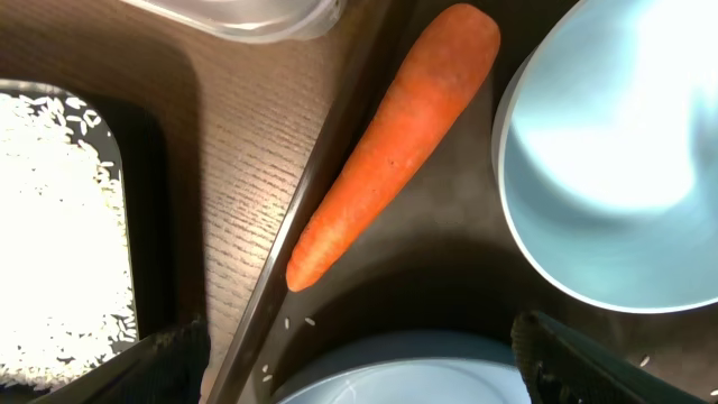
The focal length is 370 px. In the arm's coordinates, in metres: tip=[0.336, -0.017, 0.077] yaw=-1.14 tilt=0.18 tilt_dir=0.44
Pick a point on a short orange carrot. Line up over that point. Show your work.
Short orange carrot: pixel (447, 63)
Going straight down, the gripper lands at: (359, 239)
Gap right in the image: about 0.030 m
Gap up in the image: about 0.072 m
Image right, in the arm's axes = (cos(yaw), sin(yaw)) = (cos(-1.14), sin(-1.14)) = (0.418, -0.909)
Image up, in the arm's axes = (-sin(yaw), cos(yaw)) = (0.909, 0.418)
Move = gap right * image right + gap up * image up = 0.030 * (0.418, -0.909) + 0.072 * (0.909, 0.418) = (0.078, 0.003) m
New position = tip + move = (0.336, -0.017) + (0.078, 0.003) = (0.414, -0.014) m
Length of the move = sqrt(0.078^2 + 0.003^2) = 0.078 m
Lined up before the move (within 0.02 m)? 0.078 >= 0.02, so no
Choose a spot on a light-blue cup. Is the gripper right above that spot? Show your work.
Light-blue cup: pixel (607, 122)
Going straight down, the gripper lands at: (359, 239)
Gap right in the image: about 0.107 m
Gap up in the image: about 0.052 m
Image right, in the arm's axes = (cos(yaw), sin(yaw)) = (cos(-1.14), sin(-1.14)) = (0.418, -0.909)
Image up, in the arm's axes = (-sin(yaw), cos(yaw)) = (0.909, 0.418)
Move = gap right * image right + gap up * image up = 0.107 * (0.418, -0.909) + 0.052 * (0.909, 0.418) = (0.092, -0.076) m
New position = tip + move = (0.336, -0.017) + (0.092, -0.076) = (0.428, -0.093) m
Length of the move = sqrt(0.092^2 + (-0.076)^2) = 0.119 m
Lined up (within 0.02 m)? 0.119 >= 0.02, so no
